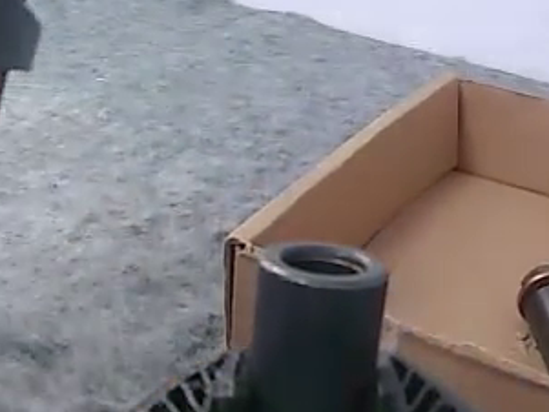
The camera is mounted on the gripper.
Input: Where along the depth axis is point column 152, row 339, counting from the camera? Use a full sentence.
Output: From the viewpoint of this photo, point column 152, row 339 is 28.7cm away.
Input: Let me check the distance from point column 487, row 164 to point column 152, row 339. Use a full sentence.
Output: The vector from point column 487, row 164 to point column 152, row 339 has a length of 20.7cm.
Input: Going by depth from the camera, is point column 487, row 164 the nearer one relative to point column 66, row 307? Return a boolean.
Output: False
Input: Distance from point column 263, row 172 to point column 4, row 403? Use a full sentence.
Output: Taking depth into account, point column 4, row 403 and point column 263, row 172 are 17.1cm apart.
